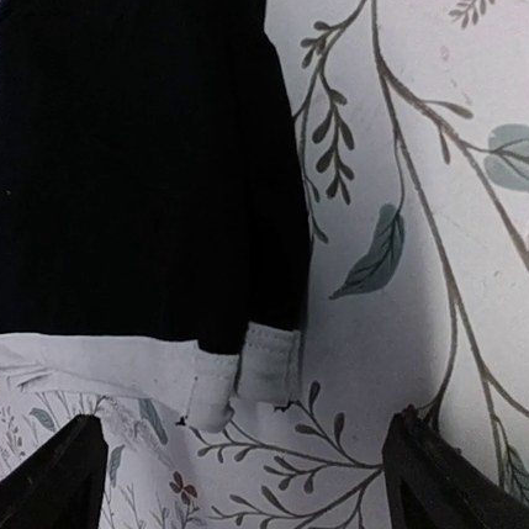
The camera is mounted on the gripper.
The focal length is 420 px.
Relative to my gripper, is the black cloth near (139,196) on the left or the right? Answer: left
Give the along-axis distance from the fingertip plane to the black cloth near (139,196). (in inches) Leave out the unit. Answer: 2.4
